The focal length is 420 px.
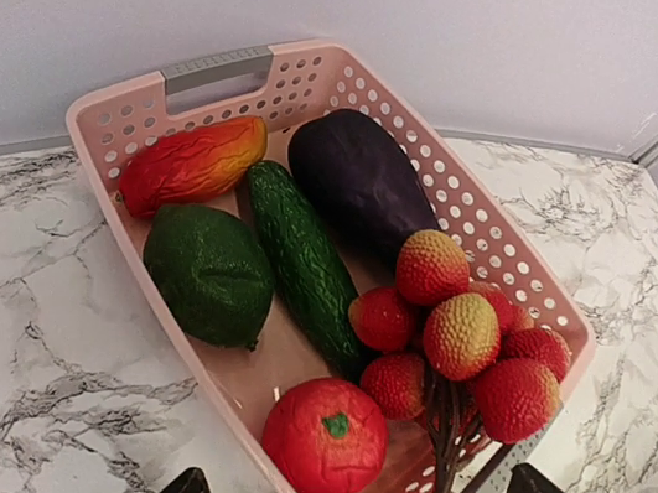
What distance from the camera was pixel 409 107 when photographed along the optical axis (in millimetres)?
281

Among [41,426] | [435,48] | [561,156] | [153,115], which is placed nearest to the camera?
[41,426]

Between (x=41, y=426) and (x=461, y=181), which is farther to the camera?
(x=461, y=181)

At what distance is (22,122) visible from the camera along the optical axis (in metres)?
0.266

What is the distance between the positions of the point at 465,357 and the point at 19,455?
24.5 centimetres

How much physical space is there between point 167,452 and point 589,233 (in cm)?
46.8

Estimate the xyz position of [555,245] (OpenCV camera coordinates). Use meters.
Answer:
(0.233, -0.003, 0.387)

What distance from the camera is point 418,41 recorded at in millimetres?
327

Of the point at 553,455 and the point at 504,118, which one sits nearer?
the point at 553,455

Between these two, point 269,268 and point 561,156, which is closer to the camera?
point 269,268

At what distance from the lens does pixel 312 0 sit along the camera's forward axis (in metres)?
0.271

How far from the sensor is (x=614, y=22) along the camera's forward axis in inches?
13.21

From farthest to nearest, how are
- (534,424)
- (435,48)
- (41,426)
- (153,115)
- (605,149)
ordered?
(605,149), (435,48), (153,115), (41,426), (534,424)

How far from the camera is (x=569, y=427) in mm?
282

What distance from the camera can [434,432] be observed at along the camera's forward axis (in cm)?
17.9

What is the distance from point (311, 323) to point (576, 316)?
0.555 ft

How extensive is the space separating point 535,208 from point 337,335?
29.0cm

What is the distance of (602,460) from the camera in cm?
27.4

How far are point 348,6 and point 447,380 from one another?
0.268 metres

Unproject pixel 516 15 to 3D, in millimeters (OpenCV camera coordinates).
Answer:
(167, -215, 318)

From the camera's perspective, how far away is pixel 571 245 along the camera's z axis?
397 millimetres

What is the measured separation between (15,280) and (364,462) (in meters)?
0.239

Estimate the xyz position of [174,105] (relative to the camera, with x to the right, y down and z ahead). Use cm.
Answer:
(-10.1, -9.2, 25.0)
